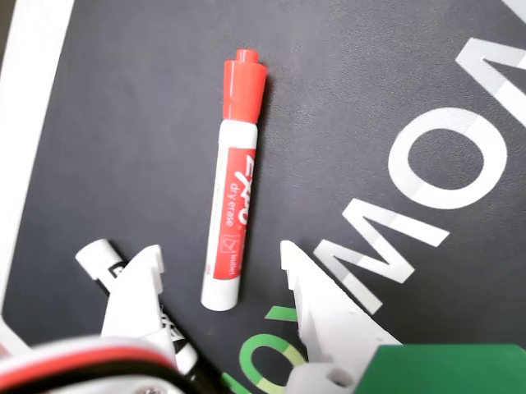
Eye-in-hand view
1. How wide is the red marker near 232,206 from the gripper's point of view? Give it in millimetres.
~22 mm
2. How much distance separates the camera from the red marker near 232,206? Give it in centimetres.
~12.2 cm
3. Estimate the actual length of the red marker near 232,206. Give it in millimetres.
~157 mm
